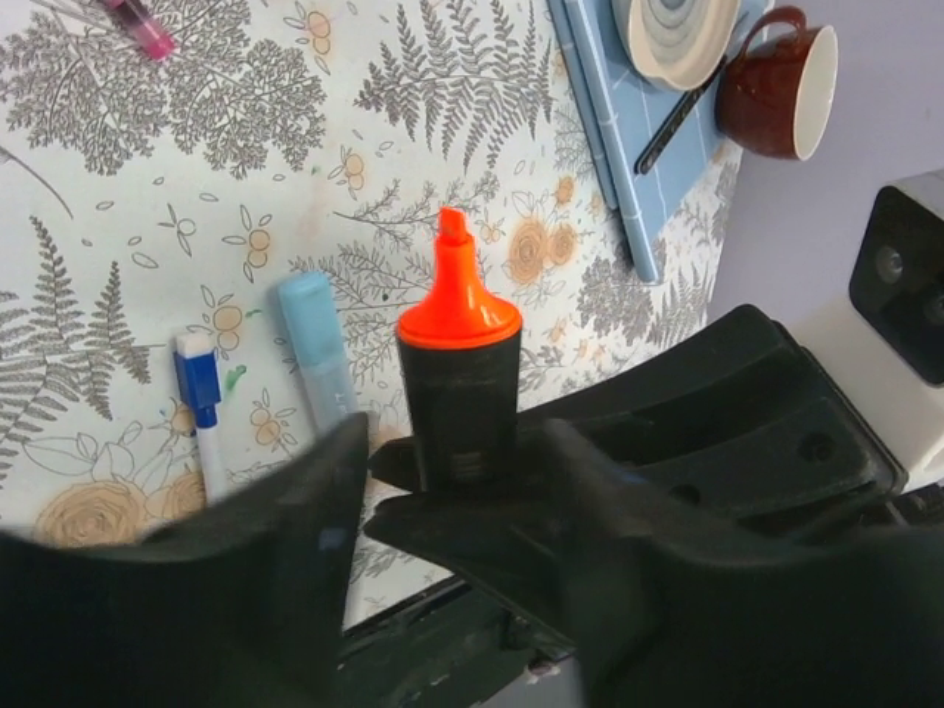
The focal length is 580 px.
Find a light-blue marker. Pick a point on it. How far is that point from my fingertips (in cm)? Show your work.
Where the fingertips would meet: pixel (455, 429), depth: about 14.9 cm
Light-blue marker: pixel (306, 295), depth: about 25.4 cm
Ahead = object depth - fingertip depth = 25.4 - 14.9 = 10.5 cm
Right of the fingertips: about -6.6 cm
Down from the fingertips: about -4.6 cm
Total distance = sqrt(ahead^2 + right^2 + down^2) = sqrt(10.5^2 + (-6.6)^2 + (-4.6)^2) = 13.2 cm
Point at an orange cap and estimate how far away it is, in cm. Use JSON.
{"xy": [460, 316], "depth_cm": 12.4}
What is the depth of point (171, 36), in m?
0.207
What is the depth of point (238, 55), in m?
0.225
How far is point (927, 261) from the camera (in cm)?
14.3
